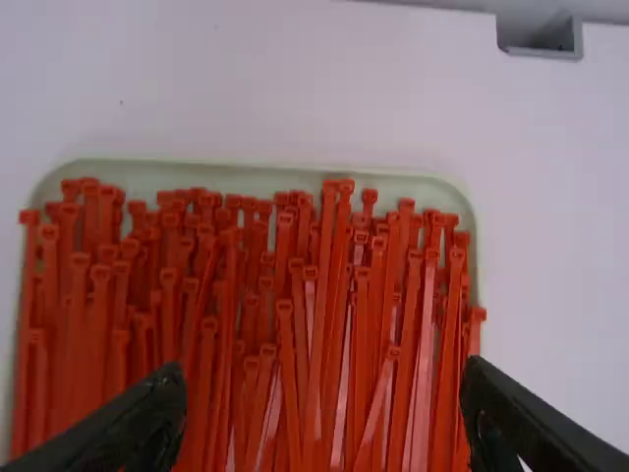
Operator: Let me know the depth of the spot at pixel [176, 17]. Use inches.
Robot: approx. 9.7 in
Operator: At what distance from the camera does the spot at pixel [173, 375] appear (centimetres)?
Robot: approx. 8.6 cm
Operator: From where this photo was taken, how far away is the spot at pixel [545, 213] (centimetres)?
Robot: approx. 26.0 cm
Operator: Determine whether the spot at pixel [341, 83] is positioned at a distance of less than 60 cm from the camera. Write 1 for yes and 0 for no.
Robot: 1
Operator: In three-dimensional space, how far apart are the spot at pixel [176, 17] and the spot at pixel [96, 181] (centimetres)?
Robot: approx. 12.0 cm
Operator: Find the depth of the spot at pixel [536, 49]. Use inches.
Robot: approx. 11.3 in
